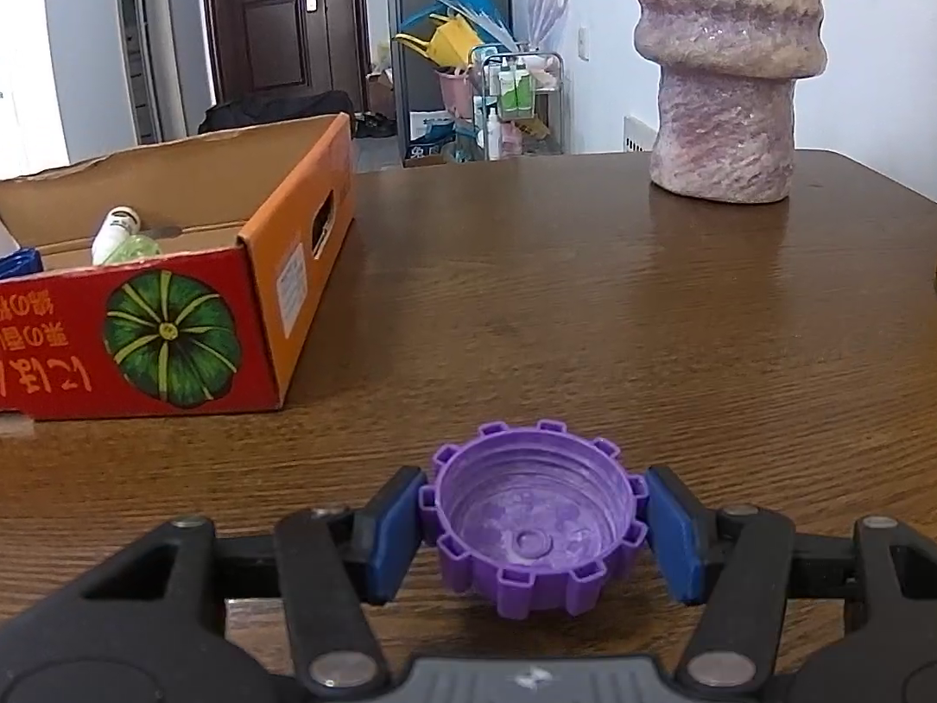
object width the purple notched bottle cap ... 43 mm
